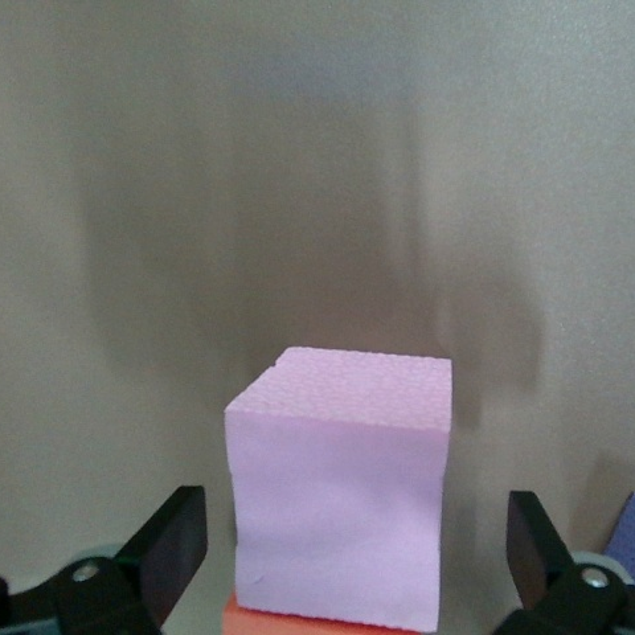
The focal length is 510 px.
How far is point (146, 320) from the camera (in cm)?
19.1
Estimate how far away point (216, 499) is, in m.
0.207
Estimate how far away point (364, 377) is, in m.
0.161
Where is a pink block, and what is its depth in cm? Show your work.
Location: (338, 435)
Edge pixels: (232, 481), (441, 494)
Apparent span = √((441 - 232)² + (494 - 481)²) = 209 px
Physical span ≈ 5.5 cm
Distance = focal length × physical span / apparent span = 510 × 5.5 / 209 = 13.4 cm
